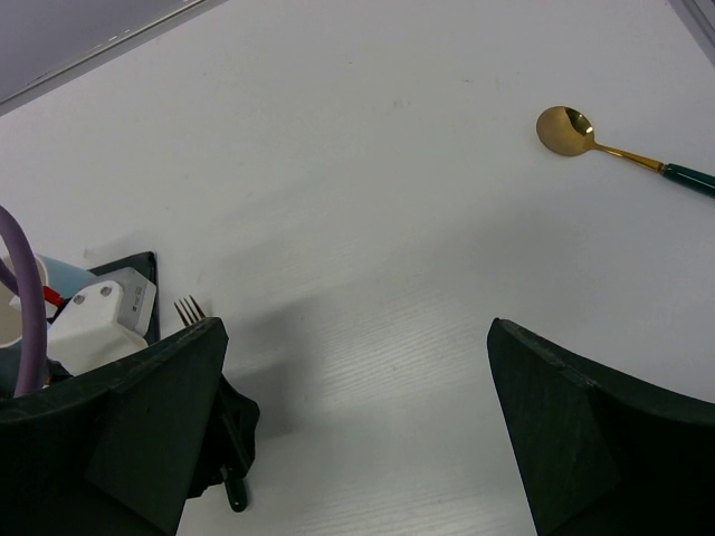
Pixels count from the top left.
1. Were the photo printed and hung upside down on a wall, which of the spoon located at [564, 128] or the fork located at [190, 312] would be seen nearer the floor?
the spoon
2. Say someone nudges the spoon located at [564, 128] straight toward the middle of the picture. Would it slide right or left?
left
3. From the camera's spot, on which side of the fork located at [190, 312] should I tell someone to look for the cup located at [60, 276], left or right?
left
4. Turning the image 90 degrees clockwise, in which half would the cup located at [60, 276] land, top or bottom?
top
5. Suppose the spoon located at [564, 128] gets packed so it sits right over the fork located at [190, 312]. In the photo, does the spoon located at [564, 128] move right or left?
left
